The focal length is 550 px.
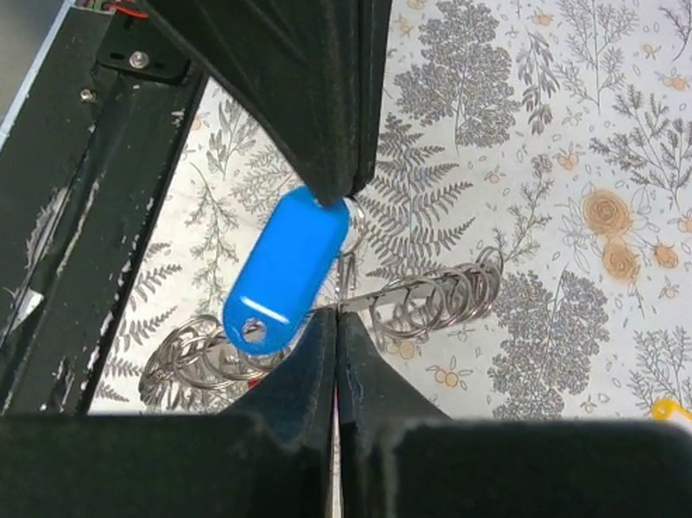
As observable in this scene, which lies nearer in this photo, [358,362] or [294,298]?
[358,362]

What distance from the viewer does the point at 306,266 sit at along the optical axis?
14.2 centimetres

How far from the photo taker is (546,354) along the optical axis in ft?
1.288

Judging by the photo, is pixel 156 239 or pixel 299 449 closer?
pixel 299 449

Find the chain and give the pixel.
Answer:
(434, 301)

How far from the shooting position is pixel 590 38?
1.621ft

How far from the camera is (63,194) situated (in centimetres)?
39.5

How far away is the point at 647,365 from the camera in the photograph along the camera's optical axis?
1.302ft

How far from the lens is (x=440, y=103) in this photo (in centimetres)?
45.5

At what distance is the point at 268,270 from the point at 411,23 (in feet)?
1.333

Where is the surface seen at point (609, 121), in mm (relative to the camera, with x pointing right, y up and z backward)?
(224, 117, -465)

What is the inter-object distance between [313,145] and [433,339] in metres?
0.279

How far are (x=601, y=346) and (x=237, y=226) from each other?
27.8cm

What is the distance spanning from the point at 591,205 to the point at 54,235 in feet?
1.333

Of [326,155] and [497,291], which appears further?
[497,291]

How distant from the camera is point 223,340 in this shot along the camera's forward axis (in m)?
0.371

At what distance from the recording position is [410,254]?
40.8 centimetres

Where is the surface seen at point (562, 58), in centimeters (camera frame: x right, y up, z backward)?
(19.1, 17.7, -48.4)
